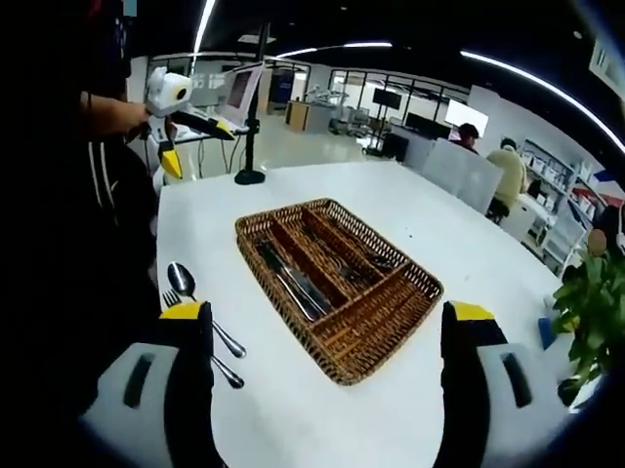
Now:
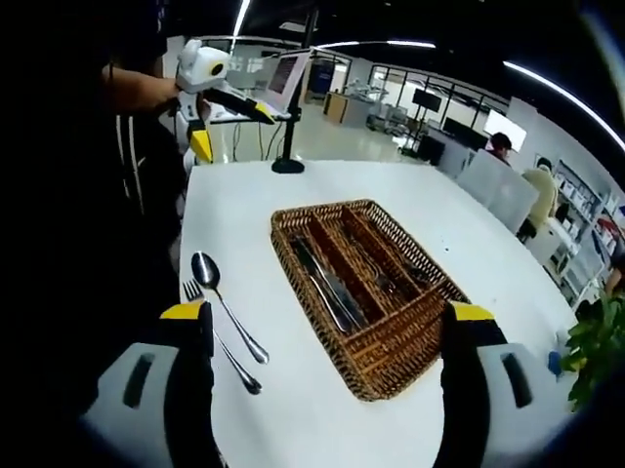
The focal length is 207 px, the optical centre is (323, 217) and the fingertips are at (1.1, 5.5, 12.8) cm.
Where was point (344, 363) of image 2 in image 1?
[315, 349]
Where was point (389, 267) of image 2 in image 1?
[350, 257]
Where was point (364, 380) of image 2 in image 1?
[336, 363]
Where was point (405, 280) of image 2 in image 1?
[367, 267]
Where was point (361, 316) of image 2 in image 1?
[328, 304]
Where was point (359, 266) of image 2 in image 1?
[322, 260]
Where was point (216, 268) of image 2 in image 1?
[190, 276]
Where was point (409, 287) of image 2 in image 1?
[372, 273]
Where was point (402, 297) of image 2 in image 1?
[367, 284]
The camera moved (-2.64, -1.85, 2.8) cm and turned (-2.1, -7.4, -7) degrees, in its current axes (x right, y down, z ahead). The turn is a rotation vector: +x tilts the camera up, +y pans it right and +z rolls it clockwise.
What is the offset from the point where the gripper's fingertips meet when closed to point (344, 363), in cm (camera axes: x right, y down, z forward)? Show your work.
Same point in image 1: (315, 349)
Lens distortion: too large to triangulate
Depth by eye ≈ 20.6 cm
Right of the camera ≈ 2.6 cm
Down from the camera ≈ 17.9 cm
Offset = (right, down, depth) - fingertips = (2.6, 17.9, 20.6) - (1.1, 5.5, 12.8) = (1.5, 12.4, 7.8) cm
If I closed now, would that point be between the fingertips? no
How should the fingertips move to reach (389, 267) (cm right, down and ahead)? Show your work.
Same point in image 1: (350, 257)
Lens distortion: too large to triangulate
Depth by eye ≈ 35.6 cm
Right of the camera ≈ 12.0 cm
Down from the camera ≈ 9.1 cm
Offset = (right, down, depth) - fingertips = (12.0, 9.1, 35.6) - (1.1, 5.5, 12.8) = (10.9, 3.6, 22.8) cm
If I closed now, would that point be between the fingertips? no
